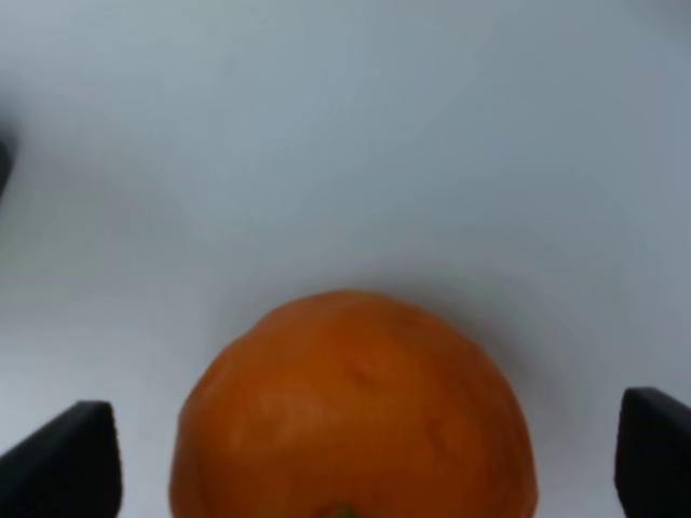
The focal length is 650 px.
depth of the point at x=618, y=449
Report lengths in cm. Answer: 12
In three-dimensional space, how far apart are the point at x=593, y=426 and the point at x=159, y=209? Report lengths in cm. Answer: 12
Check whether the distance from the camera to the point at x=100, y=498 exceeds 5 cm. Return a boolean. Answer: True
